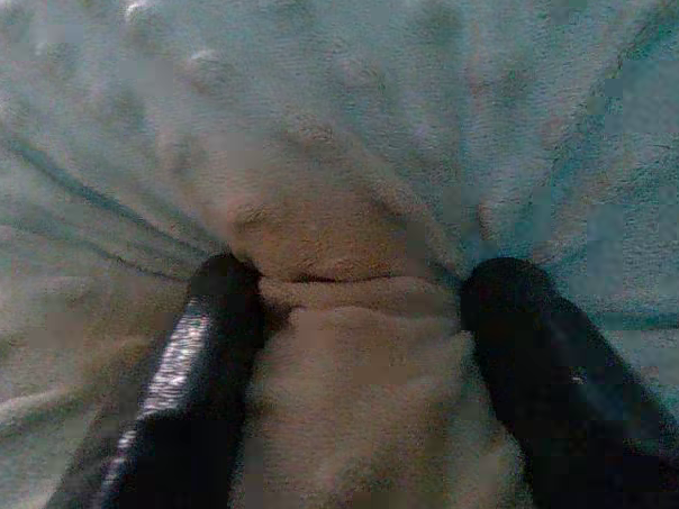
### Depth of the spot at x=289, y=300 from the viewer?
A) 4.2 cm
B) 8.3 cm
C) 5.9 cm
B) 8.3 cm

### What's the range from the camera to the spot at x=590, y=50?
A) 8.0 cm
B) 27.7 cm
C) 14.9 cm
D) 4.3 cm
A) 8.0 cm

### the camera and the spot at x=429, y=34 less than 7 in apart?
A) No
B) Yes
B) Yes

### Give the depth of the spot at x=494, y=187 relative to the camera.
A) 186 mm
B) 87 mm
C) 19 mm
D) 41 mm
B) 87 mm

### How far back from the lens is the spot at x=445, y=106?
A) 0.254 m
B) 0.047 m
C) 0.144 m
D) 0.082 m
D) 0.082 m

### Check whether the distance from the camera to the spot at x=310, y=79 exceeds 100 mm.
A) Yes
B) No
B) No

